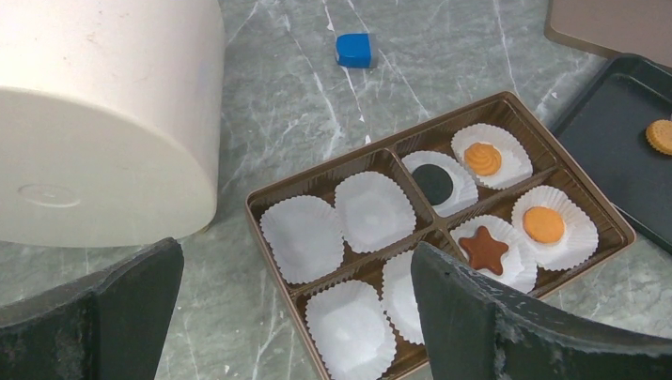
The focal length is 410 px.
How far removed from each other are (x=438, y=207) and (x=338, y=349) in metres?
0.180

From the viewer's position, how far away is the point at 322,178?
16.09 inches

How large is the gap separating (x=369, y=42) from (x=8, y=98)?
443mm

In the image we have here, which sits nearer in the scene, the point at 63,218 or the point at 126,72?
the point at 126,72

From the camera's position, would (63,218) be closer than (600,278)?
Yes

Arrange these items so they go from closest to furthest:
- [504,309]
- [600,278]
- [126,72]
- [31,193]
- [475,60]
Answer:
[504,309] < [126,72] < [31,193] < [600,278] < [475,60]

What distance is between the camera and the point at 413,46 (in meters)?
0.556

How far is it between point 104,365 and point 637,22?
780 mm

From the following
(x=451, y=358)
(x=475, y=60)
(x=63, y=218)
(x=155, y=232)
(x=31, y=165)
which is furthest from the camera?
(x=475, y=60)

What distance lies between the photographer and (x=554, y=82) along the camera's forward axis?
551 mm

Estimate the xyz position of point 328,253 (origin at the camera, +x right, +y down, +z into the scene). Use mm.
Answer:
(-8, 62, 394)

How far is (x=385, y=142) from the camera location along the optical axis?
0.414m

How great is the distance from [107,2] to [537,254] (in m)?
0.430

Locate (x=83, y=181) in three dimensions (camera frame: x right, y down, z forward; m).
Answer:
(-0.168, -0.006, 0.258)

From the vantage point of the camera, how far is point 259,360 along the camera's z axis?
0.357 m

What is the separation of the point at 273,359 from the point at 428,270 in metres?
0.275

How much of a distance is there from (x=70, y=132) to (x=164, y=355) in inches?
8.91

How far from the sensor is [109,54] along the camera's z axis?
8.29 inches

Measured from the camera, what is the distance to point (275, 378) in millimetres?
351

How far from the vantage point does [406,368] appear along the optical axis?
0.346 m

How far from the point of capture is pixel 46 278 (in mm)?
367

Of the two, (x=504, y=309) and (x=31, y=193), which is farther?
(x=31, y=193)

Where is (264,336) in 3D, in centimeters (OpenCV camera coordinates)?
(-6.6, 13.5, 36.7)
